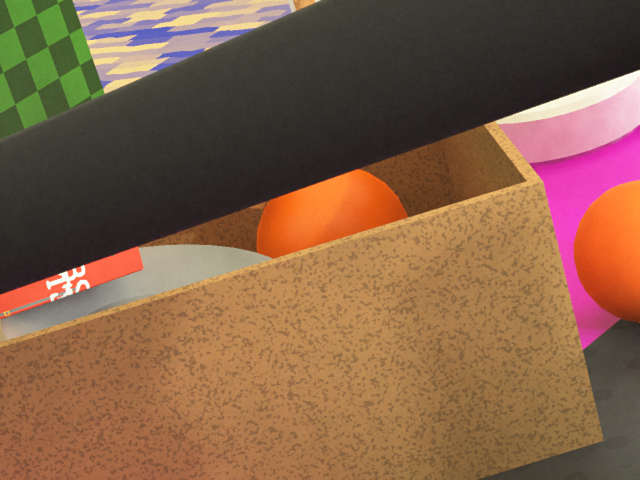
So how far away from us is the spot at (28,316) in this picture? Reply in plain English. The distance from the camera to the spot at (28,316) is 705 mm.
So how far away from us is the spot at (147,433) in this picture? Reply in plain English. The distance from the camera to the spot at (147,433) is 606 mm.
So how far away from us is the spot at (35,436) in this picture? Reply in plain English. The distance from the camera to the spot at (35,436) is 600 mm.
